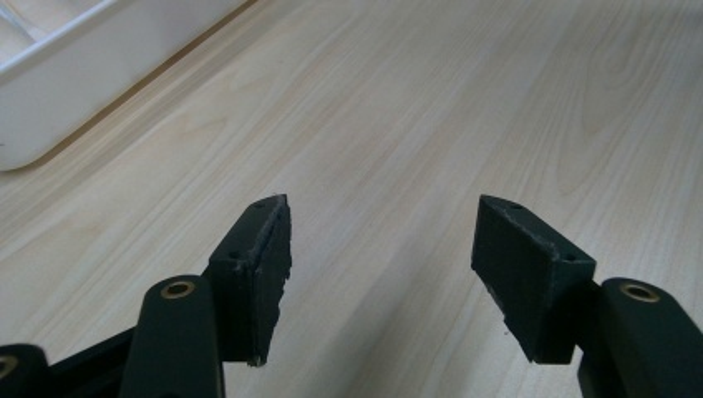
Operator: Say the depth of the tray @ <83, 75>.
A: 9.7 centimeters
B: 5.3 centimeters
C: 32.3 centimeters
D: 17.7 centimeters
Robot: D: 17.7 centimeters
Operator: The surface at <305, 269>: more than 9 centimeters from the lens or not?
A: Yes
B: No
Robot: A: Yes
Operator: Distance from the surface at <460, 228> to the tray @ <83, 75>?
A: 19.7 centimeters
B: 42.1 centimeters
Robot: A: 19.7 centimeters
Operator: Next, the distance between the surface at <53, 148> and the surface at <25, 163>.
A: 3.4 centimeters
B: 1.6 centimeters
Robot: B: 1.6 centimeters
Operator: From this vantage point, how far off is the surface at <471, 330>?
A: 8.0 centimeters
B: 24.8 centimeters
C: 14.1 centimeters
Robot: C: 14.1 centimeters
